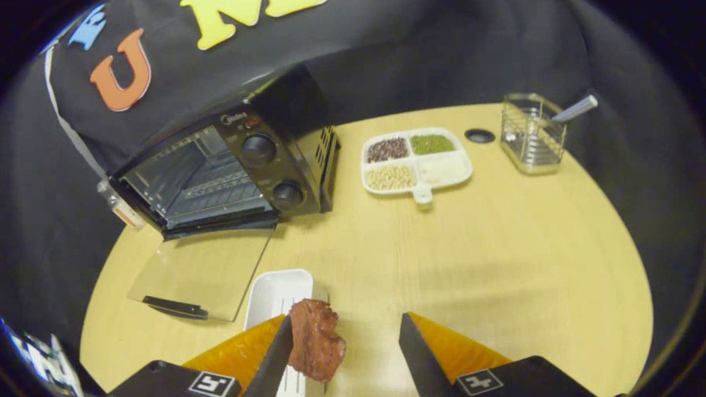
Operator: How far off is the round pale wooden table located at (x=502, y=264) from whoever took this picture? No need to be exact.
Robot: 22 centimeters
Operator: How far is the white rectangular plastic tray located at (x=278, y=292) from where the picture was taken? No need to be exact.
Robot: 24 centimeters
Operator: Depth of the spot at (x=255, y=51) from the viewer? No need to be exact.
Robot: 48 centimeters
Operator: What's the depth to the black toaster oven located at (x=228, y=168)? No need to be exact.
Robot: 45 centimeters
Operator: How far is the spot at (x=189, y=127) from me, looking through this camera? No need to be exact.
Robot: 23 centimeters
